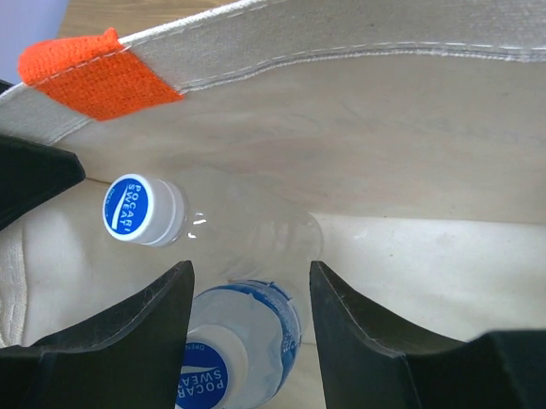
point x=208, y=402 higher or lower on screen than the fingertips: lower
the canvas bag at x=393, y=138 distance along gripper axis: 5.4 cm
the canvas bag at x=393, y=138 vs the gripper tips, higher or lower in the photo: higher
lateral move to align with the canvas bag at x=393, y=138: 6.4 cm right
